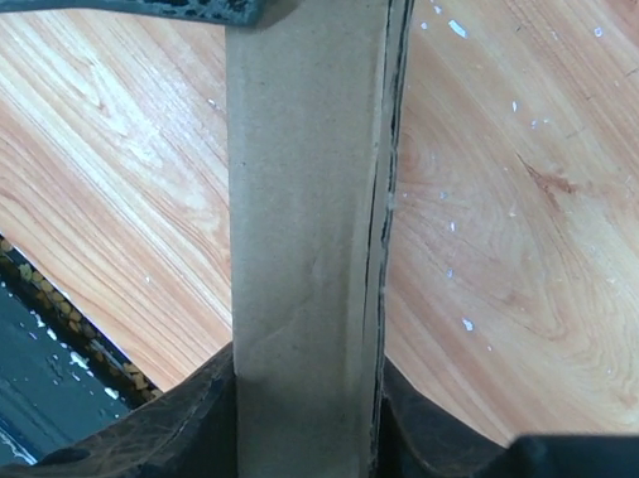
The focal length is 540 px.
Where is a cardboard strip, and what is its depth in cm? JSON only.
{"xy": [313, 66], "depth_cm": 9.5}
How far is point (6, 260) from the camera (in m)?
0.26
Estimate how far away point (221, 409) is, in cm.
10.8
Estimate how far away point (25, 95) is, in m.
0.23
